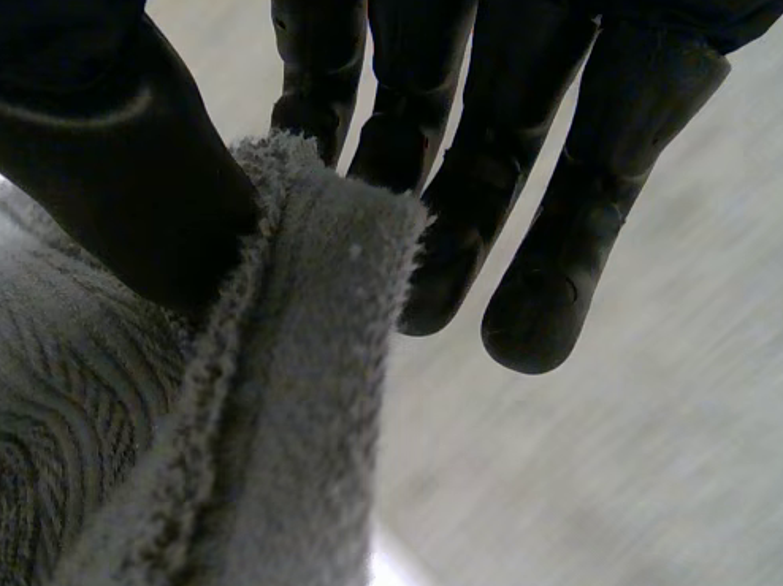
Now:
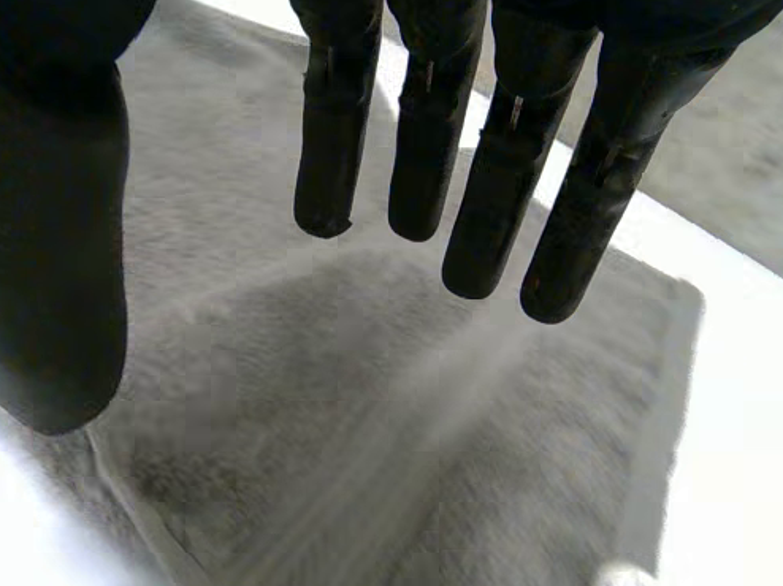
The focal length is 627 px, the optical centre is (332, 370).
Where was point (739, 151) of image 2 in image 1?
[402, 469]
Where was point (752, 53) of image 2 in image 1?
[417, 385]
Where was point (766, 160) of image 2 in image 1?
[422, 484]
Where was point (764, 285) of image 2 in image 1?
out of view
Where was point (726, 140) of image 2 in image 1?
[393, 455]
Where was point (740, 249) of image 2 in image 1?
[396, 562]
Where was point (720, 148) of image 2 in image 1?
[388, 461]
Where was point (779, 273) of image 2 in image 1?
out of view
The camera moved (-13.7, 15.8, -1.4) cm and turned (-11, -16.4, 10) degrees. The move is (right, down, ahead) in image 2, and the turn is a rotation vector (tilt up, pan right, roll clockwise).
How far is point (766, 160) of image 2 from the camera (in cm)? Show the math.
In image 1: (422, 484)
Lens distortion: small
With the camera's turn undone = (422, 484) rotated by (11, 16.4, -10) degrees = (625, 332)
Disparity in y = 332 - 160 = 172 px
Pixels from centre = 332 - 370 = -38 px
Depth = (focal length · move down - pixels from centre · move ahead) / disparity = (627 · 15.8 - (-38) · (-1.4)) / 172 = (9906.6 - 53.2) / 172 = 9853.4 / 172 = 57.3 cm
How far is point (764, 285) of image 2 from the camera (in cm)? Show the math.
In image 1: out of view, so can't triangulate
Depth ≈ 53.1 cm
